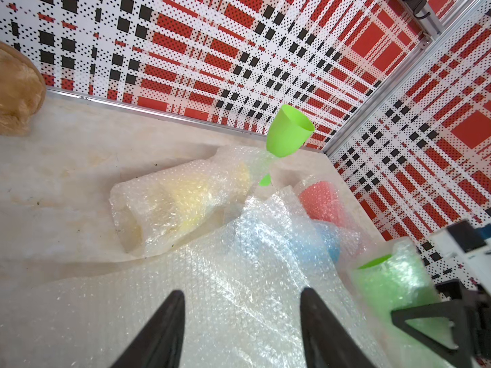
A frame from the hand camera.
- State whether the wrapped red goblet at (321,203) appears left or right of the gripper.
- Right, no doubt.
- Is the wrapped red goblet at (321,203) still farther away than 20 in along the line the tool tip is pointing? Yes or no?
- No
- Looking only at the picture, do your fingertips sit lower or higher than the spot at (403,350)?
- In the picture, the fingertips appear higher than the spot at (403,350).
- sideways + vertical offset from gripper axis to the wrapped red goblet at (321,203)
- It's 6.9 in right and 7.6 in down in the gripper's frame.
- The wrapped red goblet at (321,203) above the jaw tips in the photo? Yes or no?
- Yes.
